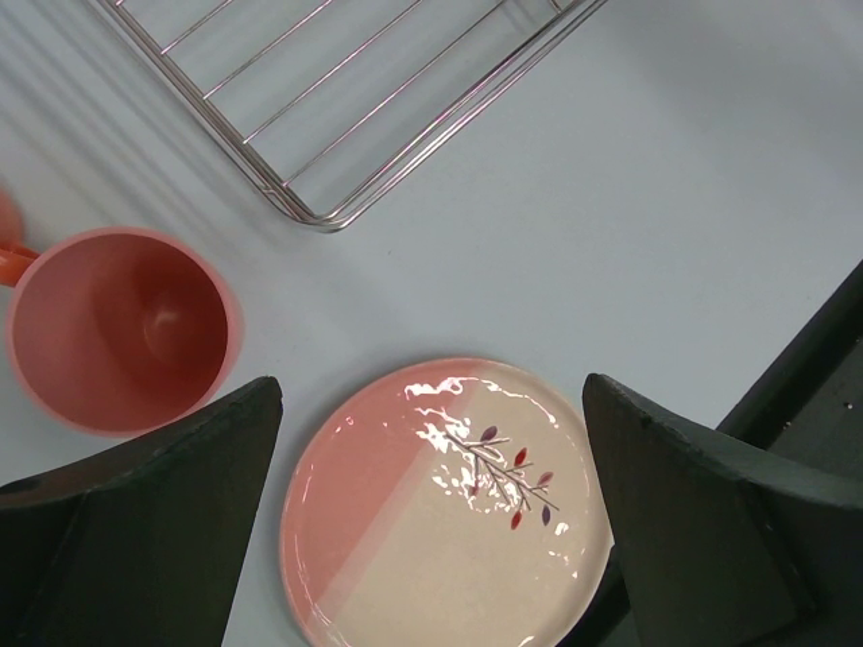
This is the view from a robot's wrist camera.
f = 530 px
Input: In image terms, is the orange cup left of the end effector? Reply YES or NO.
Output: YES
Input: How far does the cream-and-pink plate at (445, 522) sit to either side of the jaws?
Output: Right: 0.8cm
Input: Is the gripper going to be short of the orange cup even after moving 5cm in the direction it points? Reply YES or NO.
Output: YES
